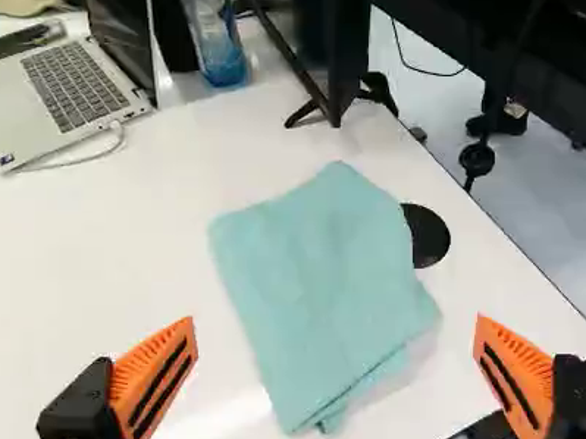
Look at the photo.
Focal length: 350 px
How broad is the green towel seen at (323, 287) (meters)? 0.17m
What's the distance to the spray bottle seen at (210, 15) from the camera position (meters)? 0.49m
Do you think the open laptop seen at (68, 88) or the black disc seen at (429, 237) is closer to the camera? The black disc
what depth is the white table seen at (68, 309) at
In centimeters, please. 34cm
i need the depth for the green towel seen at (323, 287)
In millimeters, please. 336mm
